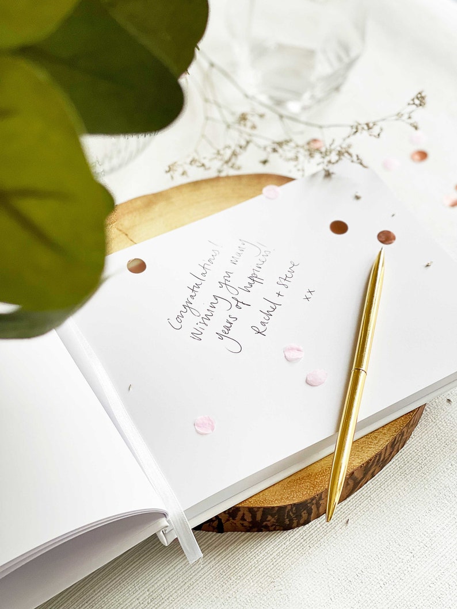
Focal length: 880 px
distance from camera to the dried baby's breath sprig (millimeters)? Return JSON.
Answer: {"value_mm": 564}
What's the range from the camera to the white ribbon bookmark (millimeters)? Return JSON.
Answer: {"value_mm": 387}
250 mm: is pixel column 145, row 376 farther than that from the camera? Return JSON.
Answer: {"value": true}
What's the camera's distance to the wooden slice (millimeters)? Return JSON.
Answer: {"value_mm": 404}
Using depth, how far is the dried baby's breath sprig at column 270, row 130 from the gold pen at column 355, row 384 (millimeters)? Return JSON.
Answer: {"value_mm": 221}
